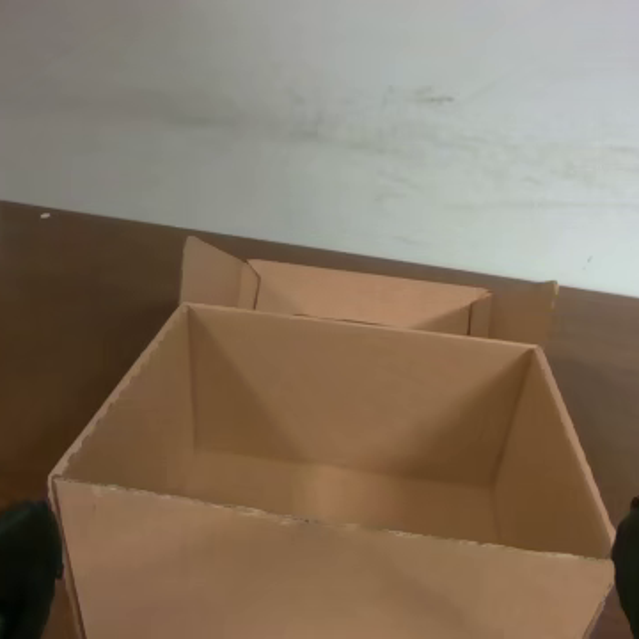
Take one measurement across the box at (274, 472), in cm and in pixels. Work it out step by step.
Actual size ≈ 19.8 cm
Edges: (52, 472), (590, 472)
Apparent size = 590 − 52 = 538 px
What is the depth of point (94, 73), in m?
0.60
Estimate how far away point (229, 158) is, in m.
0.62
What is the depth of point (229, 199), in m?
0.64
